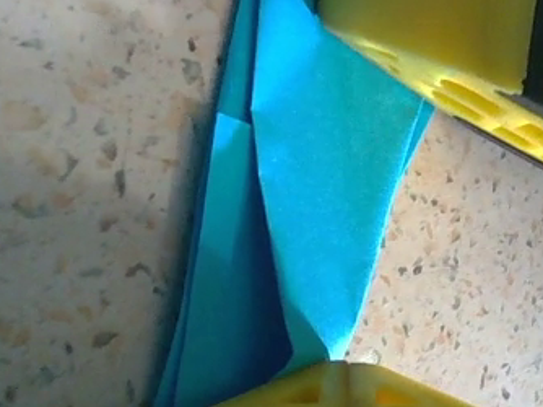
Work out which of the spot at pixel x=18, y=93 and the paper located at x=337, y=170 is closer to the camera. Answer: The spot at pixel x=18, y=93.
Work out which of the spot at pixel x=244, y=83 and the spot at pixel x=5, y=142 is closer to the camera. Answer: The spot at pixel x=5, y=142.
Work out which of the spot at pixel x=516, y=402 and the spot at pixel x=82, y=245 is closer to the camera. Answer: The spot at pixel x=82, y=245.
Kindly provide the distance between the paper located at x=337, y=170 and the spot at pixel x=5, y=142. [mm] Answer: ~49 millimeters.
